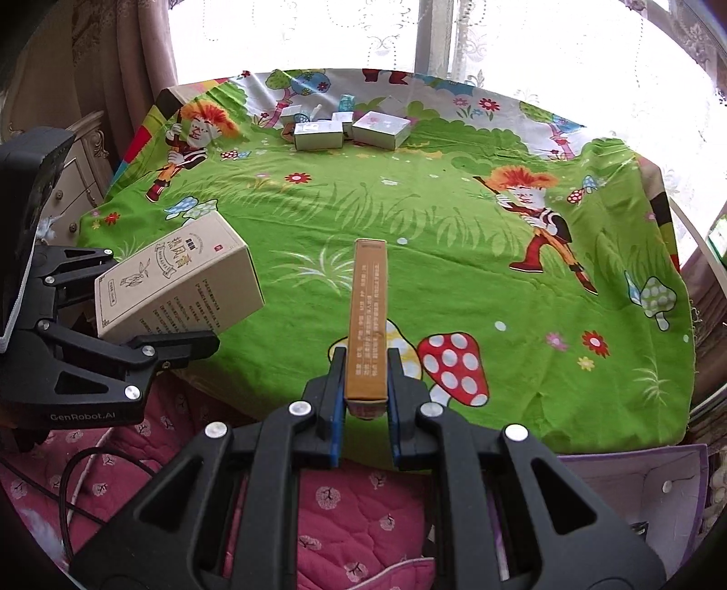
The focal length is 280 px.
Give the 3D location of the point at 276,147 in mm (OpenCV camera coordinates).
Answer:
(-171, -250, 457)

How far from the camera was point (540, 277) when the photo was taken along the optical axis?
24.6 cm

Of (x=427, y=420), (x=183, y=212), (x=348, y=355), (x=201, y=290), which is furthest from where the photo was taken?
(x=183, y=212)

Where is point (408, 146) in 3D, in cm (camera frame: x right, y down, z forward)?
(7.3, -24.5, 45.9)

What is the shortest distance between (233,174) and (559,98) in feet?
2.215

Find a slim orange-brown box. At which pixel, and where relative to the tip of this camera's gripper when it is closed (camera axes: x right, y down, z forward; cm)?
(368,318), offset (-0.1, -2.2, -2.0)

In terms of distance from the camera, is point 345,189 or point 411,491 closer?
point 411,491

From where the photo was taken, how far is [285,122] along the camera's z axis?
1.538 feet

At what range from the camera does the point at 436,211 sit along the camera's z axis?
31.6 cm

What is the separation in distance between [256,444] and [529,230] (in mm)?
352

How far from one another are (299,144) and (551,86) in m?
0.558

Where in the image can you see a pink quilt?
[355, 522]

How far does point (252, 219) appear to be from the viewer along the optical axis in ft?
0.961

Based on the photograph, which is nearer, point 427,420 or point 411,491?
point 427,420

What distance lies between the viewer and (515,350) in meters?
0.191

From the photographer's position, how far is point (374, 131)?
1.435 feet

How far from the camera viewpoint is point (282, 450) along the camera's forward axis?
0.198 ft

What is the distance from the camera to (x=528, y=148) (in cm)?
41.7

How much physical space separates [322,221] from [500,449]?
0.884 ft
